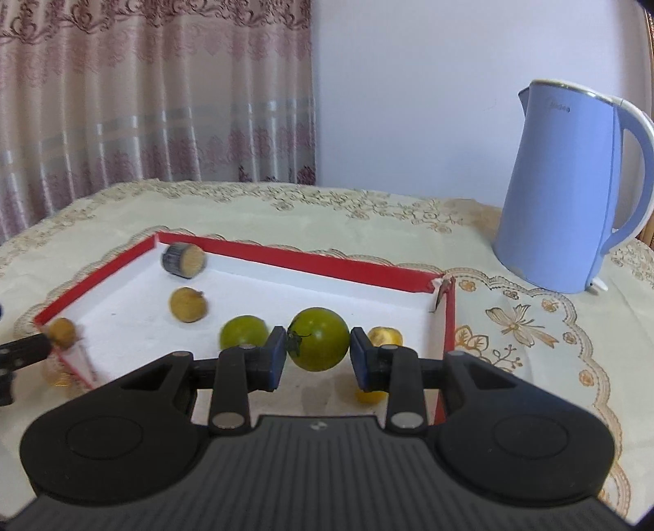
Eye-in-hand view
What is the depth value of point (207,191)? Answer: Somewhere near 56.0 centimeters.
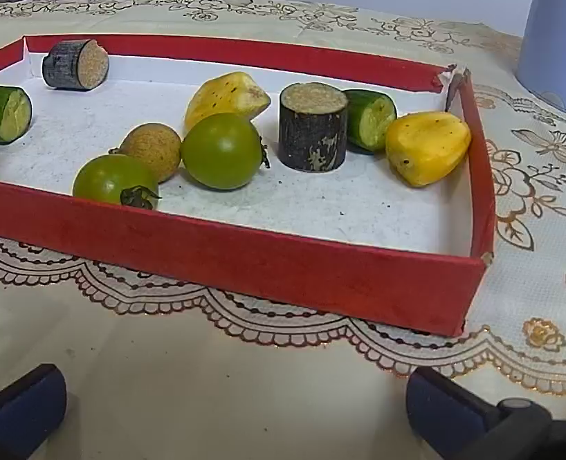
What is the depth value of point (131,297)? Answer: Somewhere near 18.2 centimeters.
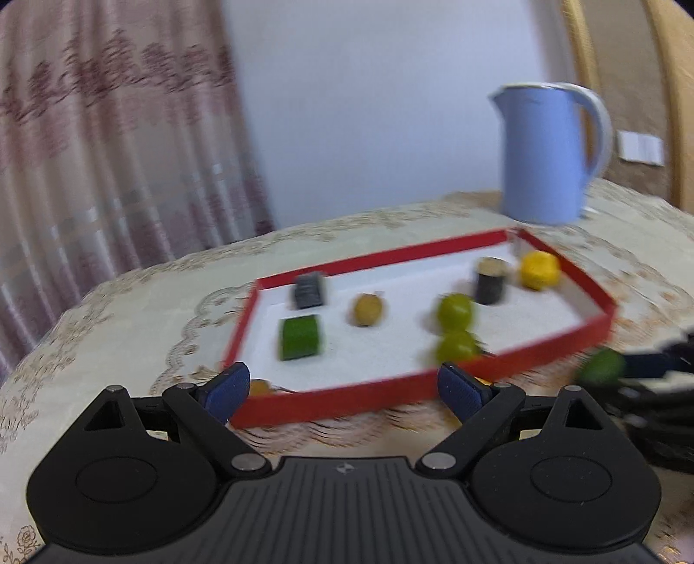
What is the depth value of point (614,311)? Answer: Somewhere near 18.7 centimeters.
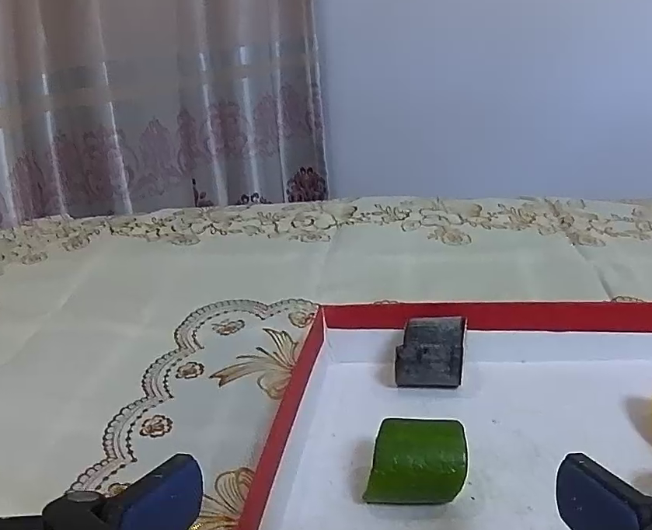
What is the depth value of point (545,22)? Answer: Somewhere near 100.8 centimeters.
